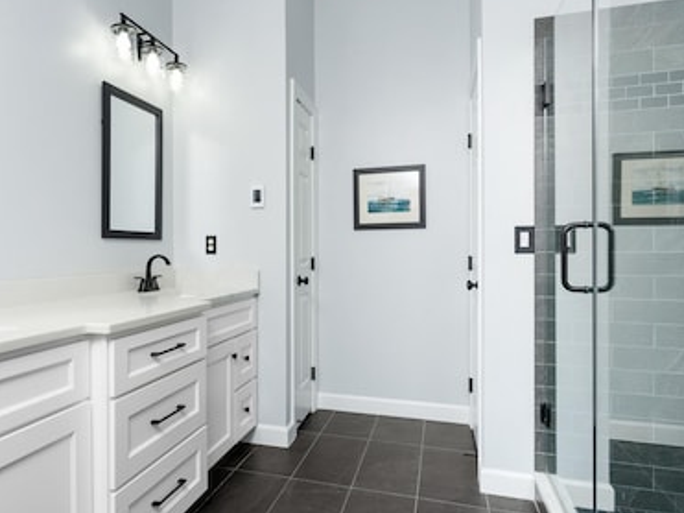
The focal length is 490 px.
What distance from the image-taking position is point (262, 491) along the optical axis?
217cm

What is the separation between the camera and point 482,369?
235 centimetres

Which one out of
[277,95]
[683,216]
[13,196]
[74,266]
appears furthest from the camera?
[277,95]

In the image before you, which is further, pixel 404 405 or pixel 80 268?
pixel 404 405

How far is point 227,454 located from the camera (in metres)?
2.54

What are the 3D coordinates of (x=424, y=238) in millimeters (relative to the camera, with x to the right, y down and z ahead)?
(516, -113, 3286)

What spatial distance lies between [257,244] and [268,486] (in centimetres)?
125

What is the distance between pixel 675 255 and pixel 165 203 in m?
2.35

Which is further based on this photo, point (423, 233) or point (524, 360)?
point (423, 233)

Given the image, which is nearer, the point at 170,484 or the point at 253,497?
the point at 170,484

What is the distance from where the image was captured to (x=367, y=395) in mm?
3351

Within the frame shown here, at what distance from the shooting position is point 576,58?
2055 mm

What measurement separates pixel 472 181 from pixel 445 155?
40 cm

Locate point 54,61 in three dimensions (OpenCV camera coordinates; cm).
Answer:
(-120, -81, 188)

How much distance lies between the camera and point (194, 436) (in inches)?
74.4

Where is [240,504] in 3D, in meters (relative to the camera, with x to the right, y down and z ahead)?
(-0.45, 1.07, 2.04)

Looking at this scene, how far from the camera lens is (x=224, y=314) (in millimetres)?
2345

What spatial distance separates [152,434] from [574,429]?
159 cm

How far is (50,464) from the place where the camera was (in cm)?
121

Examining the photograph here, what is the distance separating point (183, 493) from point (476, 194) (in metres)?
1.93

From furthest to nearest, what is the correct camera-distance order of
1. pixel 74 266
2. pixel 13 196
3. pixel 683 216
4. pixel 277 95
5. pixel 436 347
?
pixel 436 347, pixel 277 95, pixel 74 266, pixel 13 196, pixel 683 216

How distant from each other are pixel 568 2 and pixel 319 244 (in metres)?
1.93

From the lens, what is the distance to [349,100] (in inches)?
133
